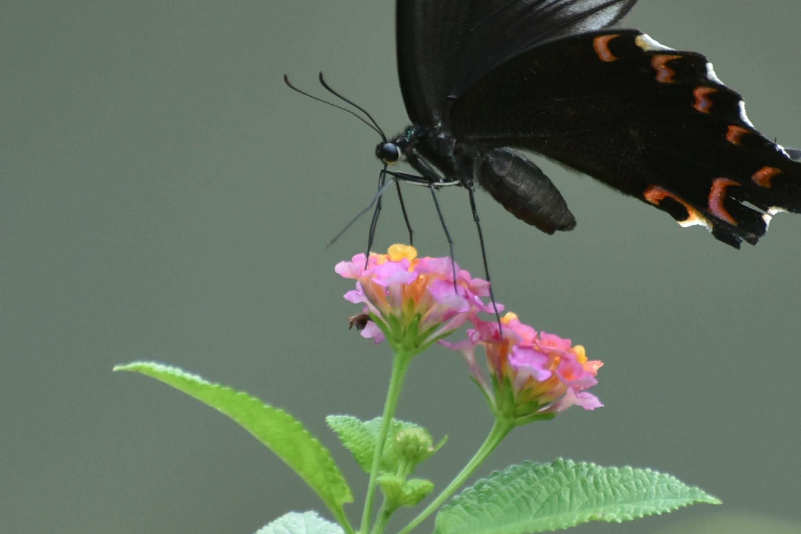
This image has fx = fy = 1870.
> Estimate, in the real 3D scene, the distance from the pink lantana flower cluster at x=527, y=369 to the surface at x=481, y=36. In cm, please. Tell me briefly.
Looks like 8.5 cm.
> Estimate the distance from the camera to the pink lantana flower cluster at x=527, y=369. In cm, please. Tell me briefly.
The depth is 21.0 cm.
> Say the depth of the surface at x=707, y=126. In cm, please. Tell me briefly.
Around 27.4 cm.
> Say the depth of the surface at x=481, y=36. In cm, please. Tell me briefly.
It's about 28.3 cm away.
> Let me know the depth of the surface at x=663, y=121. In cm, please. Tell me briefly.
Maybe 28.0 cm.
